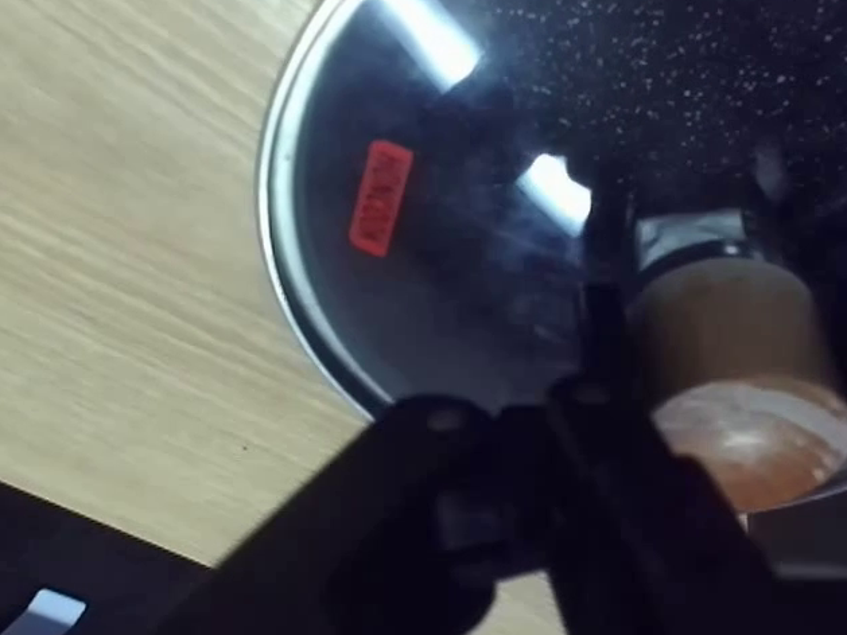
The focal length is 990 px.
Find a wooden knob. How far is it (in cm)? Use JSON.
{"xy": [750, 411], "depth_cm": 15.2}
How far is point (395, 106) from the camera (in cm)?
16.4
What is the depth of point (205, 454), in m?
0.360
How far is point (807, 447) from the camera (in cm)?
15.6
